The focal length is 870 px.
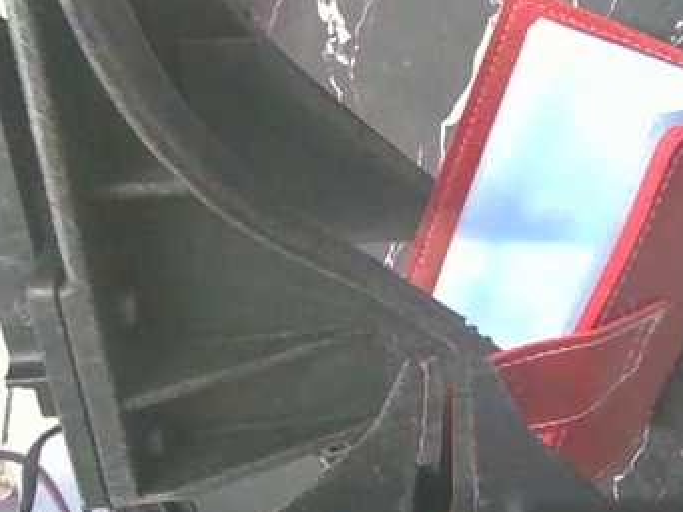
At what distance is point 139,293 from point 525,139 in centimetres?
10.8

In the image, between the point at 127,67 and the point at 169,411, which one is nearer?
the point at 127,67

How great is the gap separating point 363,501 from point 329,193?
0.167 metres

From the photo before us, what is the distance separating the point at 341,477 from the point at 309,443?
85 millimetres

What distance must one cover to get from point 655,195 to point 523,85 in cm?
6.4

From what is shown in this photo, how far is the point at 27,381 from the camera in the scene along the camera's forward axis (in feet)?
0.591

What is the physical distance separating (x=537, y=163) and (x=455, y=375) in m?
0.101

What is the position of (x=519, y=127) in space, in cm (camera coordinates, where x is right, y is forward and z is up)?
(4.6, 21.9, 3.3)

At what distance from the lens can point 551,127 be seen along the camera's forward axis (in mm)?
213

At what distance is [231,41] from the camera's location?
21.7 centimetres

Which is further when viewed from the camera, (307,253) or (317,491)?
(307,253)

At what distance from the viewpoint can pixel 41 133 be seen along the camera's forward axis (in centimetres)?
13.6

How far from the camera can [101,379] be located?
15.4cm

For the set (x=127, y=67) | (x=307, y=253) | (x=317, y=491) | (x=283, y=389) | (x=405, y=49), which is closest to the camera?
(x=317, y=491)

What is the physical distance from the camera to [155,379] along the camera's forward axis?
0.534 feet

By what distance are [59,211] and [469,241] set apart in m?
0.126

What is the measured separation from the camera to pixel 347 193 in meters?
0.248

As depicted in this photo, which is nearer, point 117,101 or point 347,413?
point 117,101

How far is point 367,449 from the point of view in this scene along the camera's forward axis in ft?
0.329

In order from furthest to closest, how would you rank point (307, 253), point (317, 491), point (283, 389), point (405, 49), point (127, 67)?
point (405, 49), point (283, 389), point (307, 253), point (127, 67), point (317, 491)

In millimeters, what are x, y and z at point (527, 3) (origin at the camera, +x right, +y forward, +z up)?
(48, 219, 65)

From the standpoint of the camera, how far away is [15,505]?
75.9 centimetres

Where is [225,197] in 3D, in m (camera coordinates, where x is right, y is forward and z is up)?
(-0.018, 0.144, 0.009)
